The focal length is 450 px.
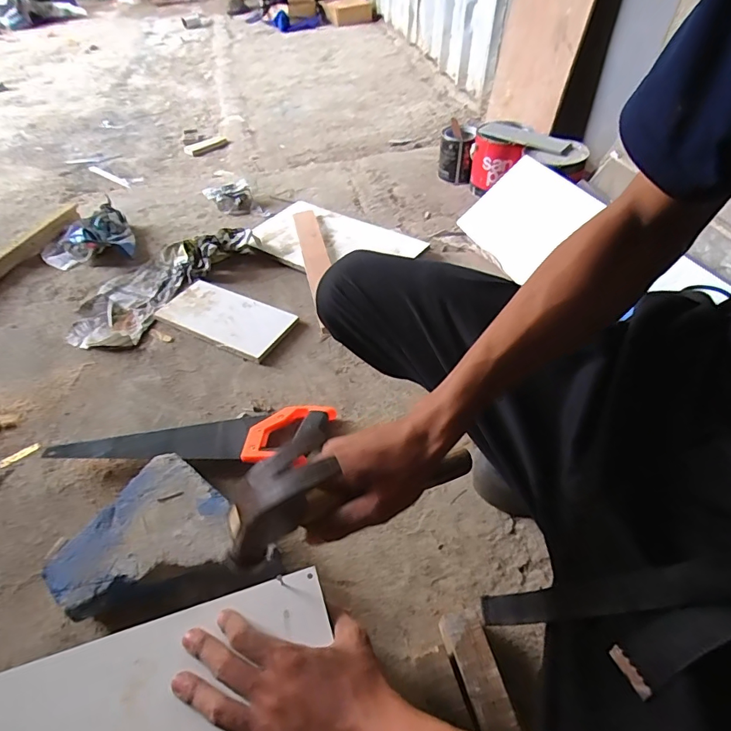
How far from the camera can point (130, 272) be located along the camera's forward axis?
1057 mm

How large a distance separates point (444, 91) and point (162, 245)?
1.523m

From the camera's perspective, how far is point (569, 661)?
0.327 metres

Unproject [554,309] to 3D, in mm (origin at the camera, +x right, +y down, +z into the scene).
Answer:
(148, -44, 349)

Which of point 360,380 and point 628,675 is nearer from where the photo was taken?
point 628,675

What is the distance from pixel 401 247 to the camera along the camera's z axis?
103.1cm

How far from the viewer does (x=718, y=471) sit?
1.092ft

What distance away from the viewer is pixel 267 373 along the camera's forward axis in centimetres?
84.3

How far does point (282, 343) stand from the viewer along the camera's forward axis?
888 mm

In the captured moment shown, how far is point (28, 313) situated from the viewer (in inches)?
38.04

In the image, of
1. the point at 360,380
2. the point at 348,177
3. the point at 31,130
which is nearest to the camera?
the point at 360,380

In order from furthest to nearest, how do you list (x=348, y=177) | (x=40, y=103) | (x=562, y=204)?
(x=40, y=103), (x=348, y=177), (x=562, y=204)

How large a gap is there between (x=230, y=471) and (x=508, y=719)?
0.459m

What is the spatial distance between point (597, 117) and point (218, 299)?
1.043 meters

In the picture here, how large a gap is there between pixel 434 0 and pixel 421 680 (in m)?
2.761

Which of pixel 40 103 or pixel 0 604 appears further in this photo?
pixel 40 103

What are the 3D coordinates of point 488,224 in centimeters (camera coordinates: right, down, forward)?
(30.6, -35.0, 111.5)

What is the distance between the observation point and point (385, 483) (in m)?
0.321

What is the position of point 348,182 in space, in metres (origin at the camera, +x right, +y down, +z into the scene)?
(-0.051, -0.547, 1.344)

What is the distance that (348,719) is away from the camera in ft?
0.959

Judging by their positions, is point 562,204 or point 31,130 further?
point 31,130

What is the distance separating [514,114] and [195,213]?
3.283 feet

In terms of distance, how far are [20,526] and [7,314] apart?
1.748 ft
